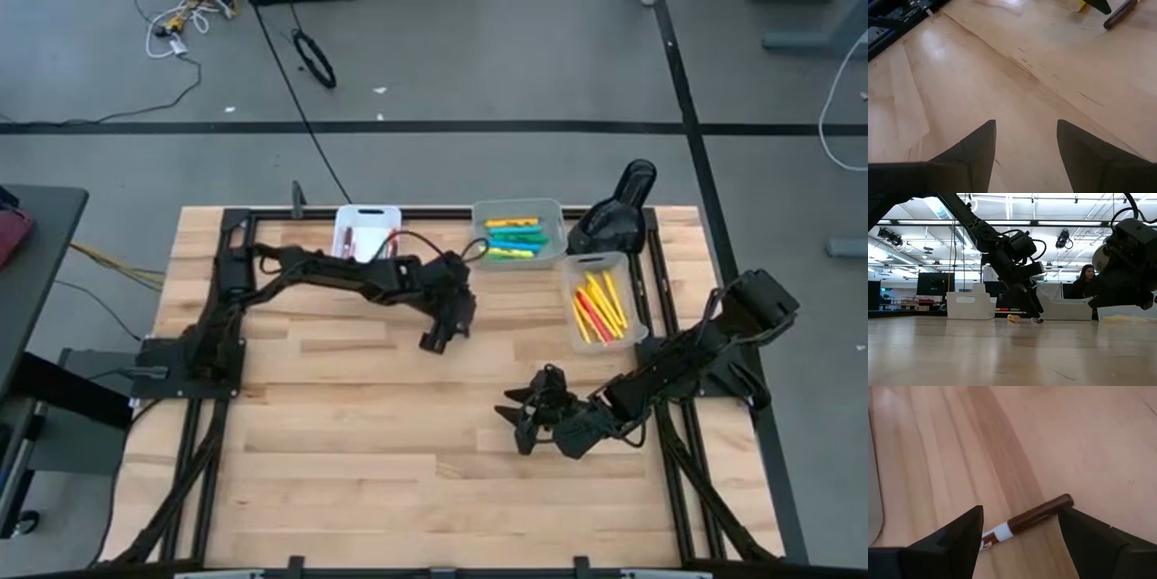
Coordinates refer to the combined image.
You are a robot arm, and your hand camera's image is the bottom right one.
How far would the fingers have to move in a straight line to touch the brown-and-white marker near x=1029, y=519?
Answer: 0.011 meters
